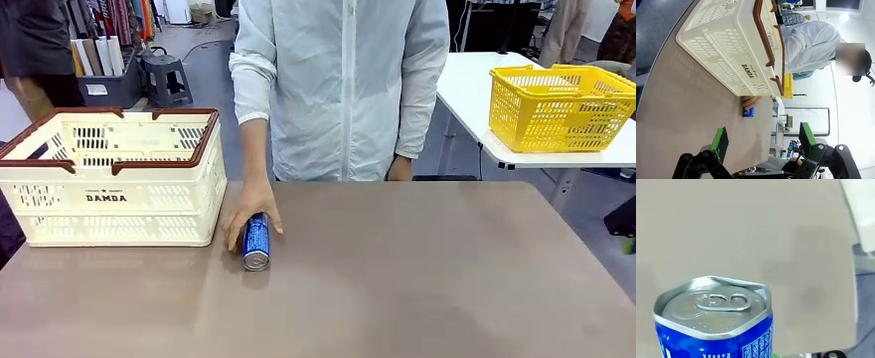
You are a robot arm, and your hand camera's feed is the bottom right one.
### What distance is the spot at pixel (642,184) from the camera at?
31.6 centimetres

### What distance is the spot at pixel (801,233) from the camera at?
30.1 centimetres

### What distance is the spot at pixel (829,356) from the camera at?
11.0 centimetres

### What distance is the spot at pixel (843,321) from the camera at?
32.1 centimetres

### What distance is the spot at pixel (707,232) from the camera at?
31.9 centimetres

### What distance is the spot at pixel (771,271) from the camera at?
31.8 centimetres

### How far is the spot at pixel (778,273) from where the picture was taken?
31.6 centimetres

